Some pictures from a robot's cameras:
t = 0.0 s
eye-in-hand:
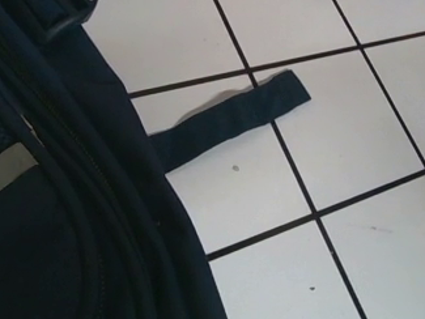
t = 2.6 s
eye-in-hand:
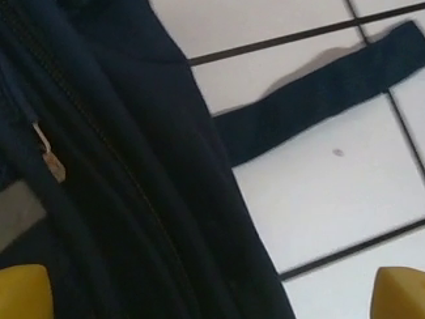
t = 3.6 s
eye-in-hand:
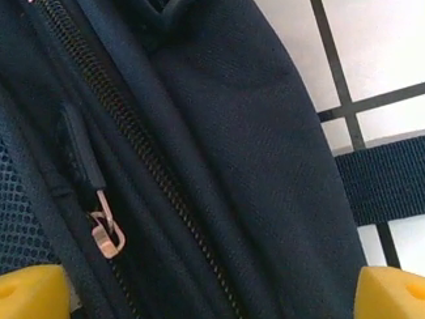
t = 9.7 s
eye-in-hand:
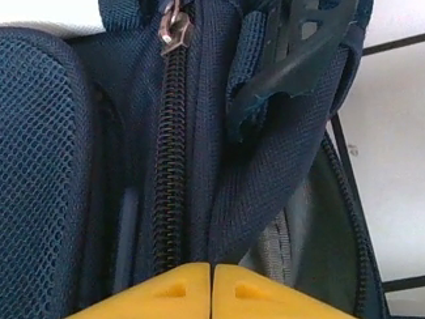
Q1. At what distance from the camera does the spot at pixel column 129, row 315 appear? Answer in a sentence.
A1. The estimated depth of the spot at pixel column 129, row 315 from the camera is 3.0 inches.

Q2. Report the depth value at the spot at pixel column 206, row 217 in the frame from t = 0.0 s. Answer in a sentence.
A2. Seen from the camera, the spot at pixel column 206, row 217 in the frame from t = 0.0 s lies at a depth of 11.3 inches.

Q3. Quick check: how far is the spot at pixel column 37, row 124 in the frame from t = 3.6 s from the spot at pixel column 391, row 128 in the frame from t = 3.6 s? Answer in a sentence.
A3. The real-world distance between the spot at pixel column 37, row 124 in the frame from t = 3.6 s and the spot at pixel column 391, row 128 in the frame from t = 3.6 s is approximately 4.4 inches.

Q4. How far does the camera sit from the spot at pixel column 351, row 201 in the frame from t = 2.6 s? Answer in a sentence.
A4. The camera is separated from the spot at pixel column 351, row 201 in the frame from t = 2.6 s by 9.2 inches.

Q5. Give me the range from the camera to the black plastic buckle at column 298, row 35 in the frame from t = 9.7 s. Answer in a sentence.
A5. The depth of the black plastic buckle at column 298, row 35 in the frame from t = 9.7 s is 4.4 inches.

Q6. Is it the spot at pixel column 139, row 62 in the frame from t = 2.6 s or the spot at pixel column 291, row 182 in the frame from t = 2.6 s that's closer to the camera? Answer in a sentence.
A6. Of the spot at pixel column 139, row 62 in the frame from t = 2.6 s and the spot at pixel column 291, row 182 in the frame from t = 2.6 s, the shallower in depth is the spot at pixel column 139, row 62 in the frame from t = 2.6 s.

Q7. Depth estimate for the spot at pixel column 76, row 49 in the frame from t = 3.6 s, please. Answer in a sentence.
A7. The estimated depth of the spot at pixel column 76, row 49 in the frame from t = 3.6 s from the camera is 5.2 inches.

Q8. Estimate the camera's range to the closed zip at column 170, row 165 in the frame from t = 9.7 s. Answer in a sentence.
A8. From the lens, the closed zip at column 170, row 165 in the frame from t = 9.7 s is about 4.5 inches away.

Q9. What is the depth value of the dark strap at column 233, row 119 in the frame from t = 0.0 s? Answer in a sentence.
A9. The dark strap at column 233, row 119 in the frame from t = 0.0 s is at a depth of 12.2 inches.

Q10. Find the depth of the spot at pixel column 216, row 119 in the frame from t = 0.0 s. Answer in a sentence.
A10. The distance from the camera to the spot at pixel column 216, row 119 in the frame from t = 0.0 s is 12.0 inches.

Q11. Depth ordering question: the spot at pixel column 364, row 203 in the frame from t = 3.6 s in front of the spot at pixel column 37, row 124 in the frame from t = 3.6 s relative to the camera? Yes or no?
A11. no

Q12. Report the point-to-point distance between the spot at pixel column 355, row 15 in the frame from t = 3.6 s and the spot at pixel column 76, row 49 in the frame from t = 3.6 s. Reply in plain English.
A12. Straight-line distance, the spot at pixel column 355, row 15 in the frame from t = 3.6 s to the spot at pixel column 76, row 49 in the frame from t = 3.6 s: 4.0 inches.

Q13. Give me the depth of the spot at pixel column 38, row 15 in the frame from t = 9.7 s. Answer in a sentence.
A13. The image puts the spot at pixel column 38, row 15 in the frame from t = 9.7 s at a depth of 6.0 inches.

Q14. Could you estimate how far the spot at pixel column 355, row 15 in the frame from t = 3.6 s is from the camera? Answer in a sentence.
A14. Measured from the camera, the spot at pixel column 355, row 15 in the frame from t = 3.6 s is 7.1 inches away.

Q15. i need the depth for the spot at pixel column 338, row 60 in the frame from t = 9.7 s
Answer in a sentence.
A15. The estimated depth of the spot at pixel column 338, row 60 in the frame from t = 9.7 s from the camera is 4.4 inches.

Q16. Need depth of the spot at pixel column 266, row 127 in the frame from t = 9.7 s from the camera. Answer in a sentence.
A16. The camera is separated from the spot at pixel column 266, row 127 in the frame from t = 9.7 s by 4.5 inches.

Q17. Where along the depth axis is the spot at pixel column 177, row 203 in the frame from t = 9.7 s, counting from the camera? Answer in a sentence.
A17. The spot at pixel column 177, row 203 in the frame from t = 9.7 s is at a depth of 4.4 inches.

